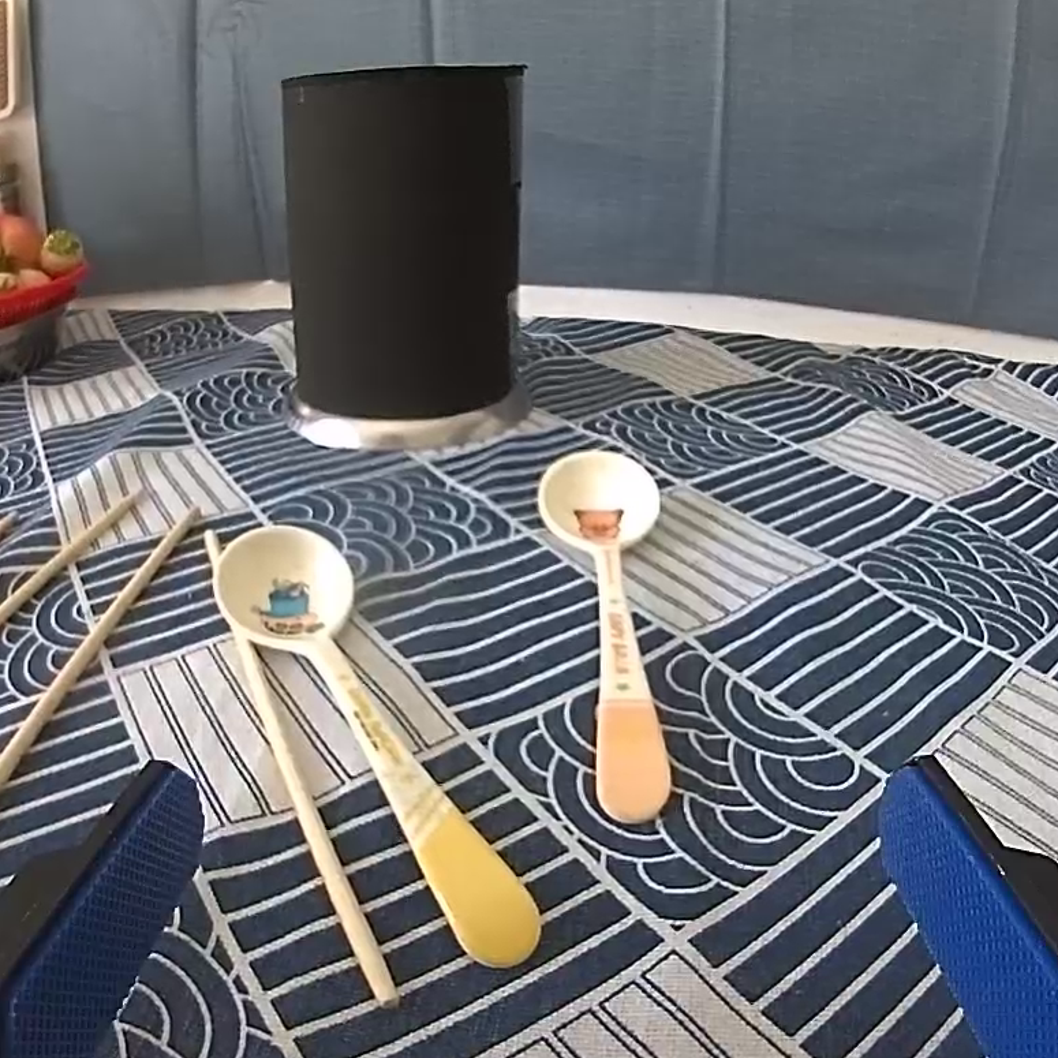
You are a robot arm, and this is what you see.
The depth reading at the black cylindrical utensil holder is 31 centimeters.
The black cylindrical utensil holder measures 10 centimeters across.
